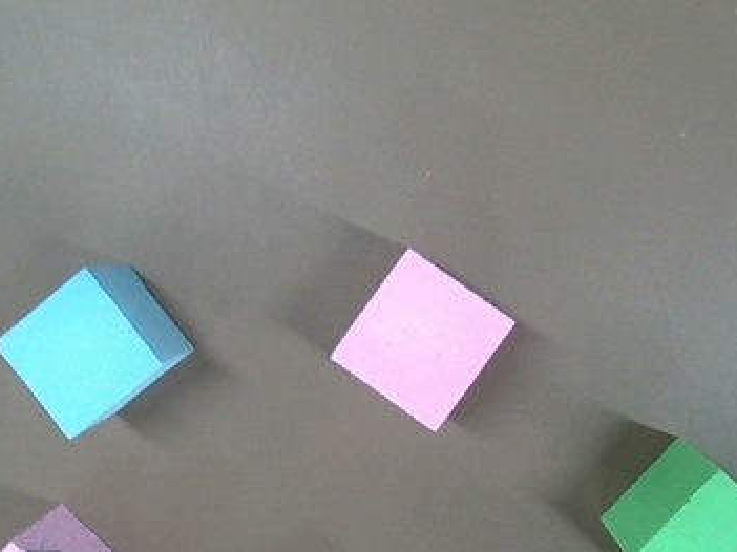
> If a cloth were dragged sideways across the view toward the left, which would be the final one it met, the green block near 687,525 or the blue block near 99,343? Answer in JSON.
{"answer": "the blue block"}
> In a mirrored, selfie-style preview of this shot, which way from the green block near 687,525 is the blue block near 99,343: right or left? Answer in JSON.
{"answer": "right"}
